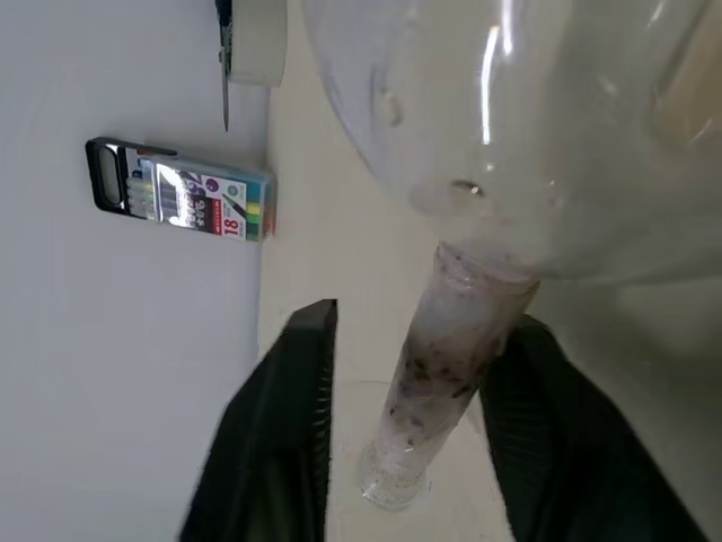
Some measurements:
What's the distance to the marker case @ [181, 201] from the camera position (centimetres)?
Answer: Approx. 47.3 cm.
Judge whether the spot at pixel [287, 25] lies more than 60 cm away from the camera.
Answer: Nope.
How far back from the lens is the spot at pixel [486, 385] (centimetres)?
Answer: Approx. 7.9 cm.
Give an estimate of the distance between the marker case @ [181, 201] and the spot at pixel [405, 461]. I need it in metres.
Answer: Approx. 0.440 m.
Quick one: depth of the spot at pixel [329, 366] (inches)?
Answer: Approx. 3.0 in.
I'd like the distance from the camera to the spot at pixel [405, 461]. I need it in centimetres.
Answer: Approx. 9.9 cm.
